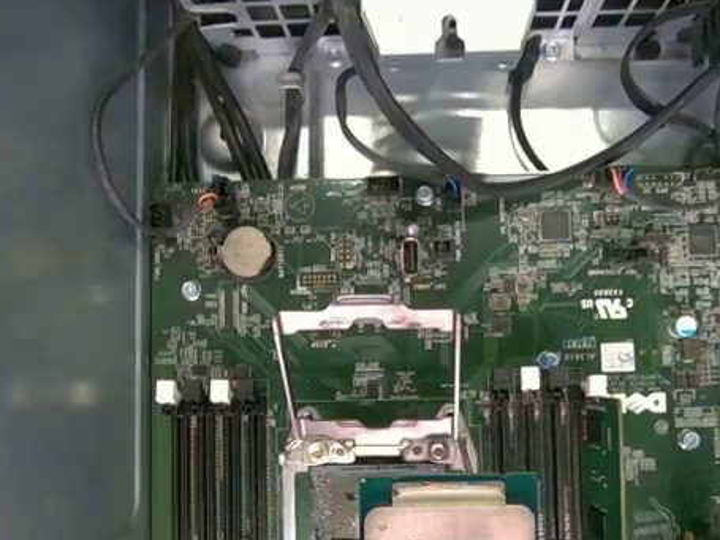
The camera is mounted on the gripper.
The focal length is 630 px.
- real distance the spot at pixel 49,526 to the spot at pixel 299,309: 111 mm.
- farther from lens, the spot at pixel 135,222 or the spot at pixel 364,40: The spot at pixel 135,222.
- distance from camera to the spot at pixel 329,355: 248 mm.
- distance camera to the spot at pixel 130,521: 234 mm.
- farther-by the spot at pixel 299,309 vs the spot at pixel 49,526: 63 mm.
